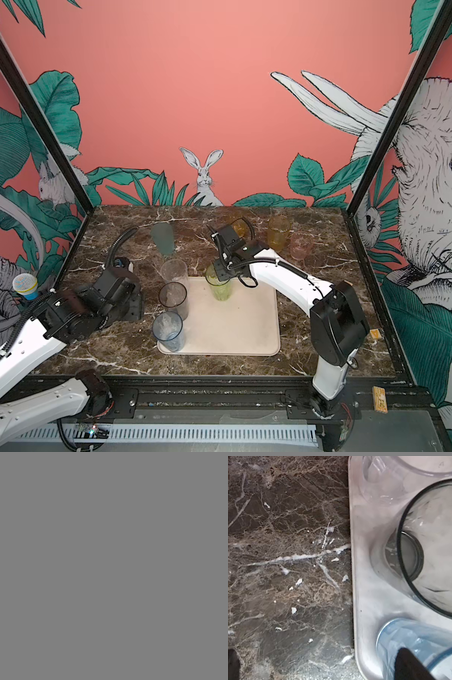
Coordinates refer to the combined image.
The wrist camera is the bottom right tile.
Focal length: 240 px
Q: So how far away from us is the spot at (335,615) in this picture? Use a full sentence.
A: From the viewpoint of this photo, the spot at (335,615) is 29.4 centimetres away.
Q: Is the spot at (381,585) or the spot at (233,679) the nearer one? Use a full sentence.
A: The spot at (381,585) and the spot at (233,679) differ in depth, and the closer of them is the spot at (233,679).
Q: The spot at (403,649) is how far from the camera? Use a full sentence.
A: The range from the camera to the spot at (403,649) is 10.7 centimetres.
Q: How far would I have to move to get from the spot at (335,615) to the spot at (446,491) in a straight line? Use a full sentence.
A: The distance of the spot at (335,615) from the spot at (446,491) is about 17.7 centimetres.
Q: Please estimate how far the spot at (290,570) lies from the spot at (403,649). Use a full sentence.
A: The real-world distance between the spot at (290,570) and the spot at (403,649) is approximately 20.3 centimetres.
Q: What's the distance to the spot at (446,491) from the camera position? Use a full sentence.
A: From where the picture was taken, the spot at (446,491) is about 17.0 centimetres away.
Q: Measure how far the spot at (233,679) and the spot at (381,585) are from each other. Use a full sentence.
A: From the spot at (233,679) to the spot at (381,585) it is 21.9 centimetres.
Q: What is the depth value of the spot at (290,570)? Use a full sentence.
A: From the look of it, the spot at (290,570) is 28.9 centimetres from the camera.
